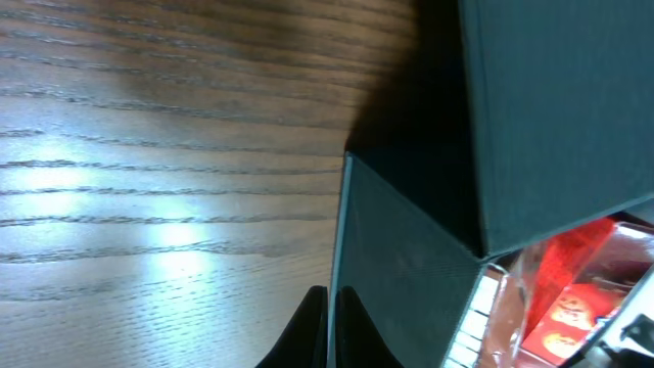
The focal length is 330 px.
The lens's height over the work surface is 12 cm.
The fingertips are 7 cm off the work surface.
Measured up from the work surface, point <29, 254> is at 0 cm.
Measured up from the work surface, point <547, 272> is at 6 cm.
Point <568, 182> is 8 cm above the work surface.
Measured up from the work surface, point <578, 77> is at 6 cm.
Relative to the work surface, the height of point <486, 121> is 7 cm.
